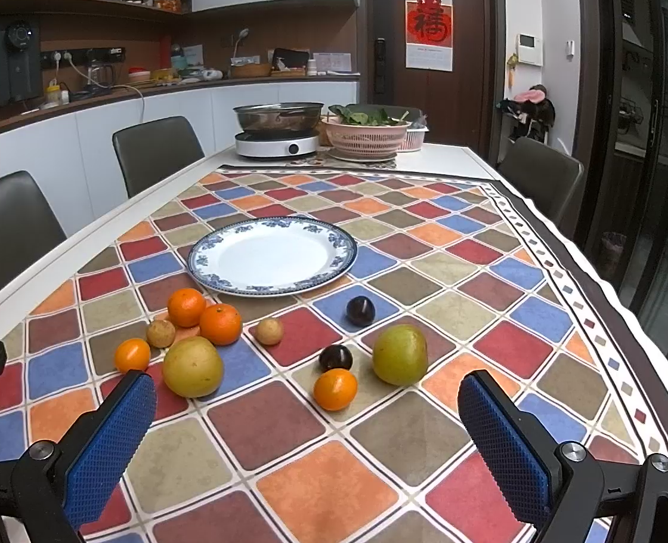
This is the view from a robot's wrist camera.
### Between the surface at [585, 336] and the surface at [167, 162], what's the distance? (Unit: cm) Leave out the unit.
114.9

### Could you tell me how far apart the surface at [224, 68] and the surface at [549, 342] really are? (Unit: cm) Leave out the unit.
250.0

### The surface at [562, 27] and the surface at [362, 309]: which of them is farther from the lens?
surface at [562, 27]

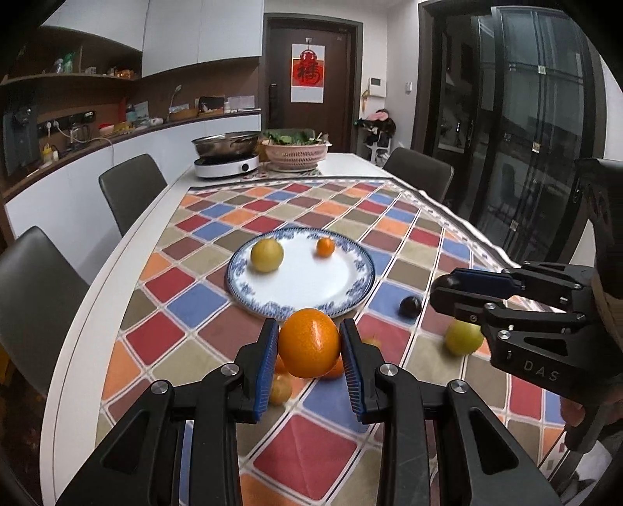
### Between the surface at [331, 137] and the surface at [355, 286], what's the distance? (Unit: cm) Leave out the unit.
239.4

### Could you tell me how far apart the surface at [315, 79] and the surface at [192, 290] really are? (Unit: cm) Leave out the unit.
245.3

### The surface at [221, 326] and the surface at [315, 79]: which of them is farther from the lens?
surface at [315, 79]

